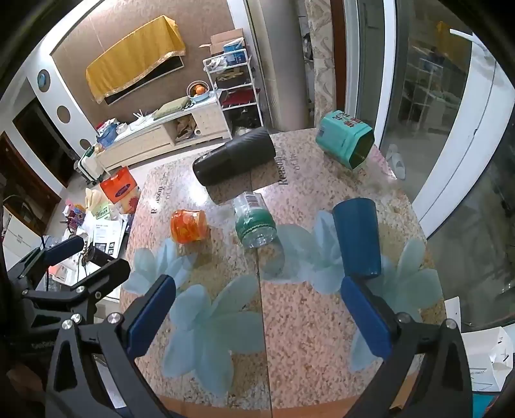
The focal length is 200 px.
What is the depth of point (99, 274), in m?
0.10
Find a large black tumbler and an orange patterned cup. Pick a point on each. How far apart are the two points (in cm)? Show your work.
Large black tumbler: pixel (249, 150), depth ≈ 38.9 cm
Orange patterned cup: pixel (188, 225), depth ≈ 32.9 cm
Gap across the image ≈ 18.4 cm
Depth gap = 38.9 − 32.9 = 6.0 cm
Total distance = √(gap across the image² + depth gap²) = √(18.4² + 6.0²) = 19.4 cm
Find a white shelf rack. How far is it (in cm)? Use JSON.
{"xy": [206, 61], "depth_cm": 109.7}
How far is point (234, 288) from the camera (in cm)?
31.5
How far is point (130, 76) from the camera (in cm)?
124.7
